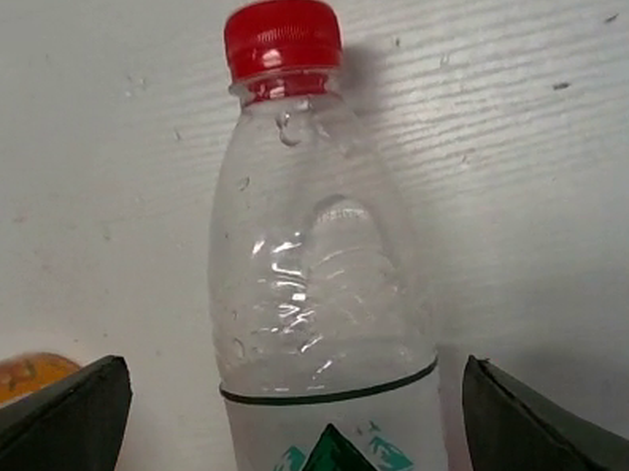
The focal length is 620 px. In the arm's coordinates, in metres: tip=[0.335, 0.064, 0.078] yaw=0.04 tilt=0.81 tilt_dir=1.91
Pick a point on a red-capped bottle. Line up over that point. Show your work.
Red-capped bottle: at (318, 375)
Where the gripper would land: (305, 366)
Offset right in the picture: about 0.004 m
Offset up in the picture: about -0.002 m
Picture right, in the arm's axes = (cos(yaw), sin(yaw)) = (cos(0.04), sin(0.04)) = (0.999, 0.040)
Picture up, in the arm's axes = (-sin(yaw), cos(yaw)) = (-0.040, 0.999)
Move = offset right * picture right + offset up * picture up = 0.004 * (0.999, 0.040) + (-0.002) * (-0.040, 0.999) = (0.004, -0.002) m
Target = tip + move = (0.335, 0.064) + (0.004, -0.002) = (0.339, 0.062) m
Distance to move = sqrt(0.004^2 + (-0.002)^2) = 0.004 m
Lined up already (within 0.02 m)? 0.004 < 0.02, so yes
